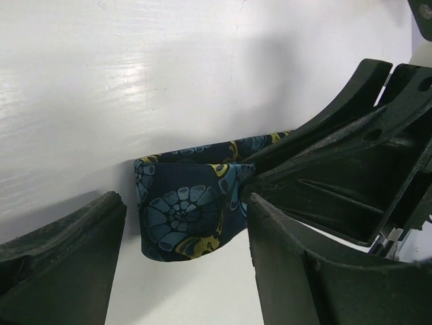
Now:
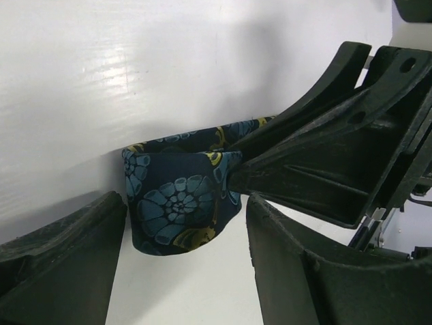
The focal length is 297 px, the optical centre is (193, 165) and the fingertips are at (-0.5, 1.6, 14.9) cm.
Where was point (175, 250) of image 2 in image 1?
[177, 257]
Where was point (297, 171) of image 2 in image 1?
[310, 185]
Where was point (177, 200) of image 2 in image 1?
[180, 208]
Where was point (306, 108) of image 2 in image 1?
[324, 125]
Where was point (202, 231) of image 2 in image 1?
[204, 240]
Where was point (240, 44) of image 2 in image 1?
[254, 59]
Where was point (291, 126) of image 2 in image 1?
[307, 142]
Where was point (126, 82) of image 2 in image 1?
[145, 99]
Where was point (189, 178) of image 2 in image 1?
[192, 188]
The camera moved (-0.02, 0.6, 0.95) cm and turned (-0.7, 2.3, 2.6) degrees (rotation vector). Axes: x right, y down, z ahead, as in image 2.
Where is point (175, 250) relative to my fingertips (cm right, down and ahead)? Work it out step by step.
In image 1: (177, 257)
Lens distortion: small
Corrected for the turn = (177, 257) rotated by (0.7, -2.3, -2.6) degrees = (169, 254)
Shift in x = 169 - 175 = -6 px, too small to triangulate
Depth by eye ≈ 14.8 cm
Right of the camera = (x - centre x) * depth / focal length = (175 - 193) * 14.8 / 297 = -0.9 cm
Down from the camera = (y - centre y) * depth / focal length = (250 - 165) * 14.8 / 297 = 4.2 cm
From the fingertips = (right, down, depth) - fingertips = (-0.9, 4.2, 14.8) - (-0.5, 1.6, 14.9) = (-0.4, 2.6, -0.1) cm
If I closed now, would that point be between the fingertips? maybe
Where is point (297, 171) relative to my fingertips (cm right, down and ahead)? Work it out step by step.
In image 1: (310, 185)
Lens distortion: small
Corrected for the turn = (310, 185) rotated by (0.7, -2.3, -2.6) degrees = (297, 176)
Shift in y = 176 - 171 = 5 px, too small to triangulate
Depth by eye ≈ 17.4 cm
Right of the camera = (x - centre x) * depth / focal length = (297 - 193) * 17.4 / 297 = 6.1 cm
Down from the camera = (y - centre y) * depth / focal length = (171 - 165) * 17.4 / 297 = 0.4 cm
From the fingertips = (right, down, depth) - fingertips = (6.1, 0.4, 17.4) - (-0.5, 1.6, 14.9) = (6.6, -1.2, 2.5) cm
If I closed now, would that point be between the fingertips? no
